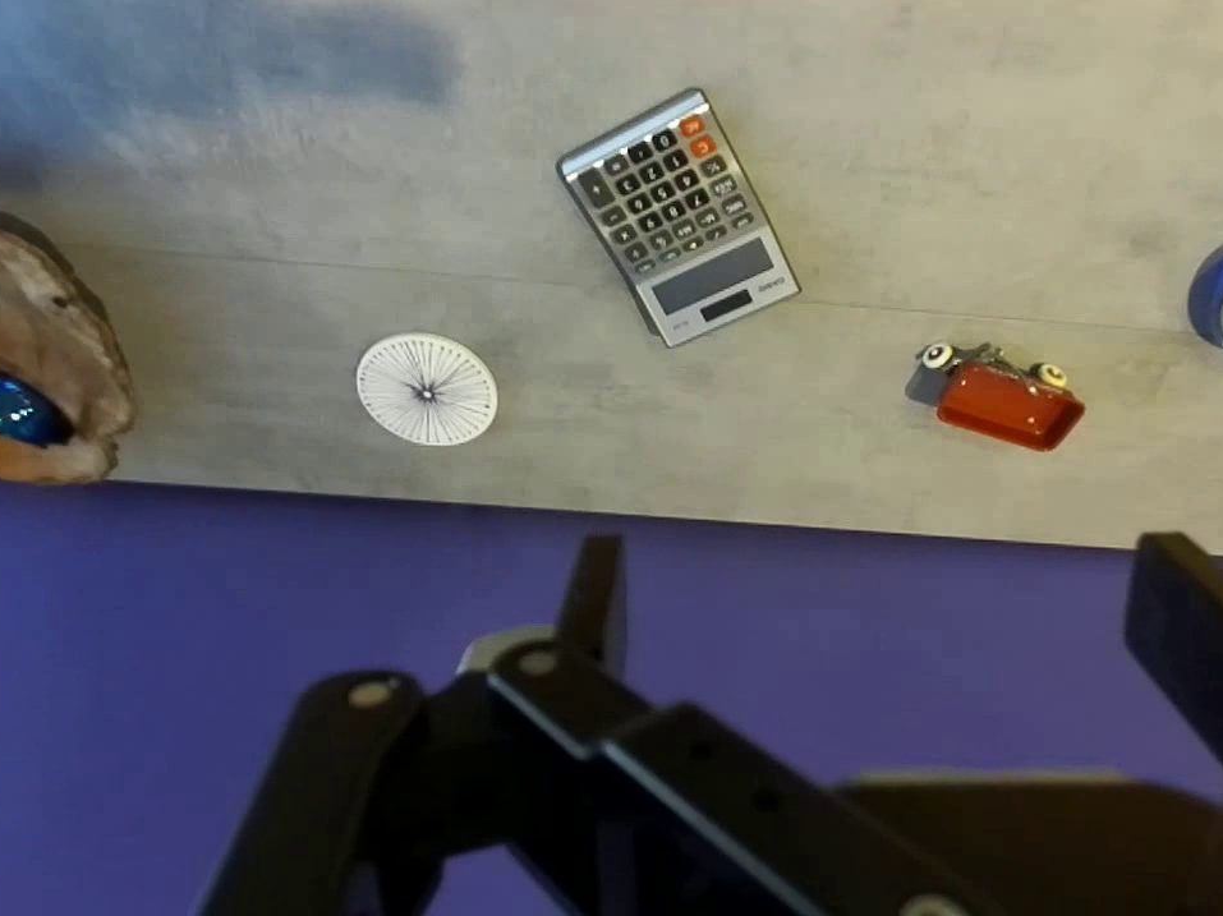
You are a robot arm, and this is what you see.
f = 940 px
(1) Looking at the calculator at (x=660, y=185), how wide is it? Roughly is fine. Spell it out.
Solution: one hundred two millimetres
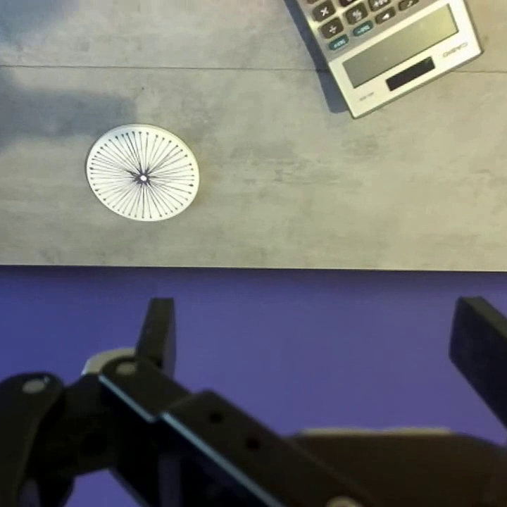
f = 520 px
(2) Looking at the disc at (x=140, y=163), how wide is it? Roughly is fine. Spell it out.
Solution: one hundred four millimetres
